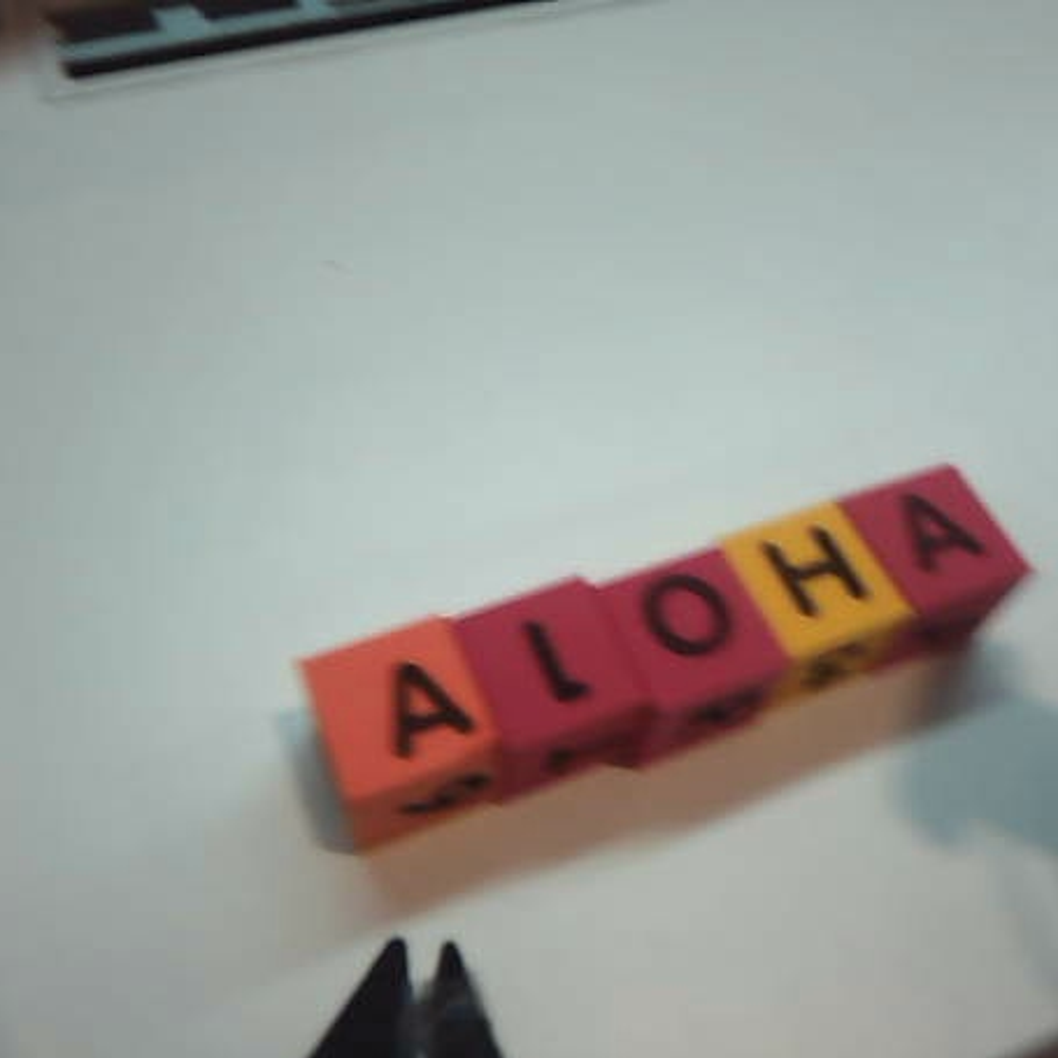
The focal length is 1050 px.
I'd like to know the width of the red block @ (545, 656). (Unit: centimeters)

around 4.8 centimeters

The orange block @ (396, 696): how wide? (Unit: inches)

around 2.0 inches

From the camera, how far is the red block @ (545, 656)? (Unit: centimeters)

around 34.8 centimeters

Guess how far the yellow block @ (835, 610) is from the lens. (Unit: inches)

around 14.4 inches

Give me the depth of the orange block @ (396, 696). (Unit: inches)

around 13.3 inches

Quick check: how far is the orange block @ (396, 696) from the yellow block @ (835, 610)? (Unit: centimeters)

around 15.4 centimeters

